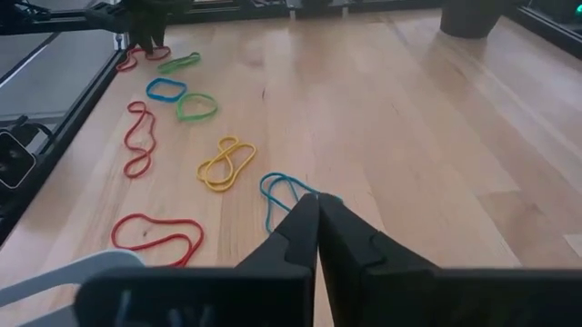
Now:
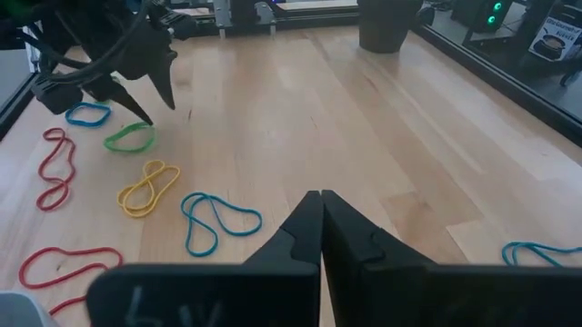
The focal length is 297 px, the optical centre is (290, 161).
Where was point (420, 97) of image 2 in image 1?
[517, 87]
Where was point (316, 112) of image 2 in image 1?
[397, 97]
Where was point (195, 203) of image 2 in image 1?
[273, 183]
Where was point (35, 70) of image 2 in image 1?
[119, 47]
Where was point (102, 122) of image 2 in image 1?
[179, 97]
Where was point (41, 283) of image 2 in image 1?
[131, 247]
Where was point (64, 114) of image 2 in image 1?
[144, 89]
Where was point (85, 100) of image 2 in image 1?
[162, 75]
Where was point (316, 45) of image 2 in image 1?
[393, 29]
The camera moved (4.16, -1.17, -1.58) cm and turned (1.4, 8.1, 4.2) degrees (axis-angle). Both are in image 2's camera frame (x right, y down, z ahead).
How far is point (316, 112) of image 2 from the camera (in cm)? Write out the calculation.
Same point in image 1: (397, 97)
Lens distortion: small
With the camera's turn undone = (397, 97) rotated by (-1.4, -8.1, -4.2) degrees = (347, 101)
Shift in x = 347 - 316 = 31 px
Pixels from centre = 347 - 290 = 57 px
Depth = (focal length * move right - pixels from centre * move ahead) / shift = (297 * 4.16 - 57 * (-1.58)) / 31 = (1235.52 - (-90.06)) / 31 = 1325.58 / 31 = 42.8 cm
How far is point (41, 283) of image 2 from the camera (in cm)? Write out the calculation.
Same point in image 1: (131, 247)
Lens distortion: small
With the camera's turn undone = (131, 247) rotated by (-1.4, -8.1, -4.2) degrees = (79, 278)
Shift in x = 79 - 41 = 38 px
Pixels from centre = 79 - 290 = -211 px
Depth = (focal length * move right - pixels from centre * move ahead) / shift = (297 * 4.16 - (-211) * (-1.58)) / 38 = (1235.52 - 333.38) / 38 = 902.14 / 38 = 23.7 cm
